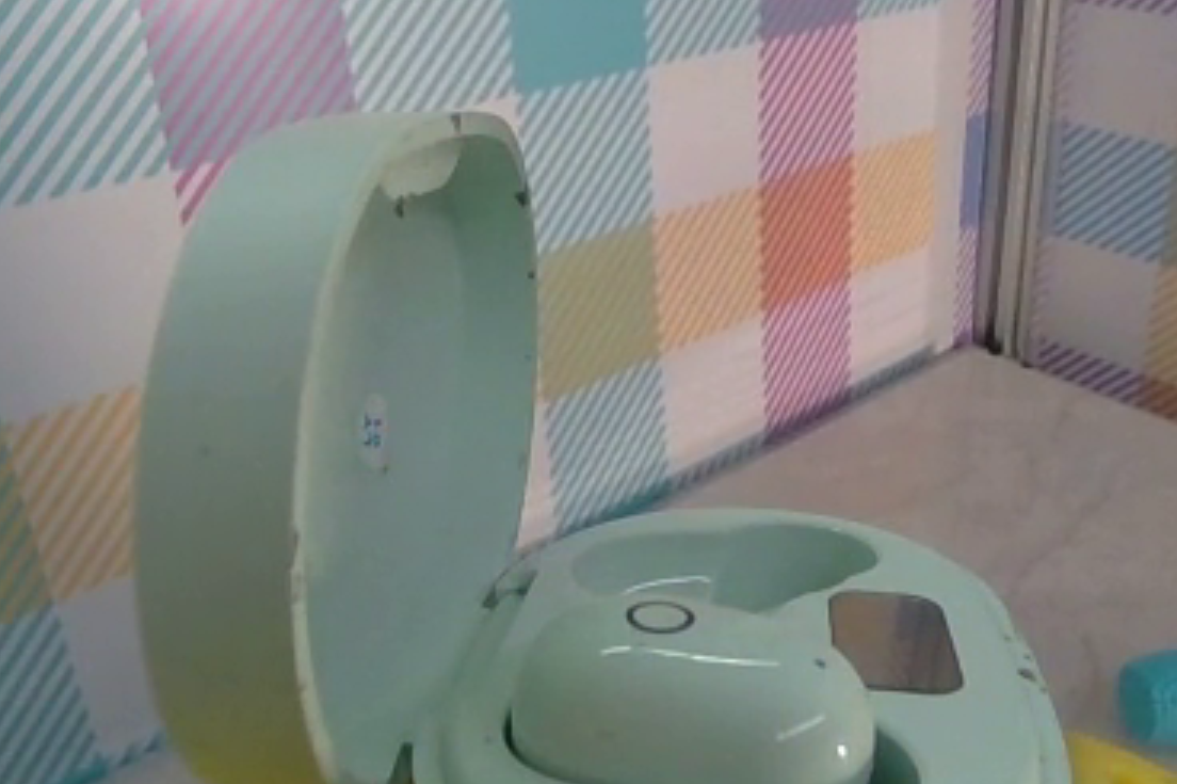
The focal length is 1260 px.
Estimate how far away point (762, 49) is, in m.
0.750
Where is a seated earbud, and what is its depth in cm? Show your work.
Location: (708, 708)
Edges: (524, 657), (871, 758)
Apparent span = sqrt((871 - 524)^2 + (758 - 657)^2) = 361 px
Physical span: about 2.0 cm
Depth = focal length * physical span / apparent span = 1260 * 2.0 / 361 = 7.0 cm
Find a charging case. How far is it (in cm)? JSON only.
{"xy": [340, 606], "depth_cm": 8.1}
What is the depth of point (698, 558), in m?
0.104
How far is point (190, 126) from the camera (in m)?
0.525
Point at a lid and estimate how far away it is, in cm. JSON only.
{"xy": [410, 254], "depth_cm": 9.3}
